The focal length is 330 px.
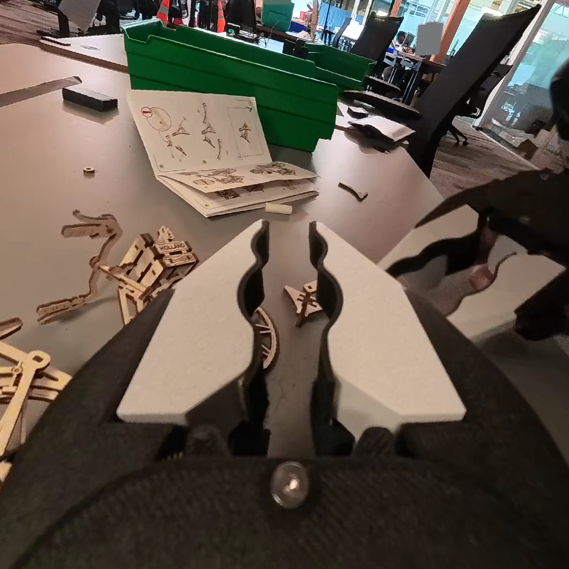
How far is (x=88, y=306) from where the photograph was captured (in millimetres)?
202

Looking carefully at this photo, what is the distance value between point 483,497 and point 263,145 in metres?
0.44

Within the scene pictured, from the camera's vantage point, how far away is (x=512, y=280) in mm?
188

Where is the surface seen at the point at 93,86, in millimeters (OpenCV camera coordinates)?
(-297, -313, 502)

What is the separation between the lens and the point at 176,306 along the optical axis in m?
0.09

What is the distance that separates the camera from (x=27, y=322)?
0.18 meters

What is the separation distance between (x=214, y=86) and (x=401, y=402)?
18.86 inches

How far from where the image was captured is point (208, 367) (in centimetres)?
7.5

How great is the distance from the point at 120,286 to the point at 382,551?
0.565 ft

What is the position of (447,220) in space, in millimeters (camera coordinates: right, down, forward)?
(115, -47, 227)

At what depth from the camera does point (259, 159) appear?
0.42 meters

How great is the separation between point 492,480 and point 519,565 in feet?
0.04

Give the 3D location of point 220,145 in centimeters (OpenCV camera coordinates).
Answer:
(-7.5, -16.7, 38.2)

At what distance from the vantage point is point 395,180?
50.8 cm

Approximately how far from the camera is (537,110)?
4.56 meters

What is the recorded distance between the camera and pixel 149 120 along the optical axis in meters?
0.33
